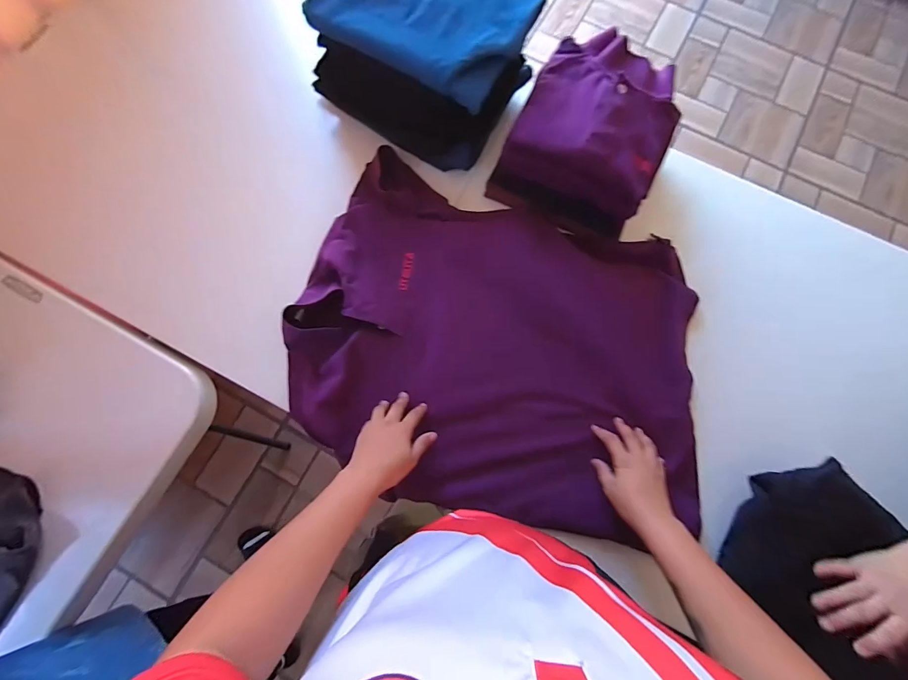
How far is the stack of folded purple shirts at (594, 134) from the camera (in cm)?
62.7
